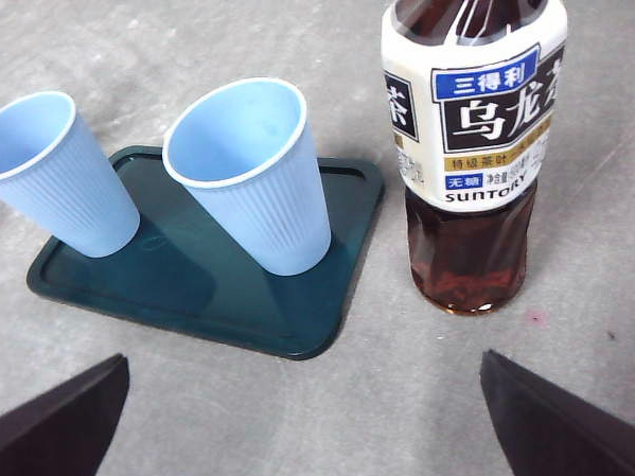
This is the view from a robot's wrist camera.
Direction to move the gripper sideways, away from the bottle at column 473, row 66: left.
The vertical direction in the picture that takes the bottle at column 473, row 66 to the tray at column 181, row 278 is down.
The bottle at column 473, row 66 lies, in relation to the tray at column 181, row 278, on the right side of it in the image.
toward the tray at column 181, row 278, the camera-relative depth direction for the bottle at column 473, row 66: farther
